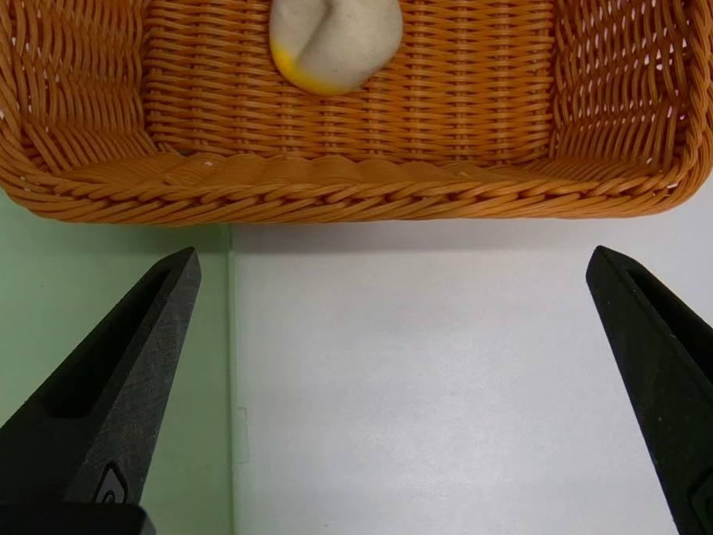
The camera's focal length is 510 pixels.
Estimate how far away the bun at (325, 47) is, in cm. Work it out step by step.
Physical size ~ 6.4 cm
Endpoints: (270, 47), (398, 47)
Size in the image = 398 - 270 = 128 px
Distance from the camera = focal length * physical size / size in the image = 510 * 6.4 / 128 = 25.5 cm
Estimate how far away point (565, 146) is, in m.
0.268
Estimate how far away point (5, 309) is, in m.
0.274
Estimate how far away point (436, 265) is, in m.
0.292
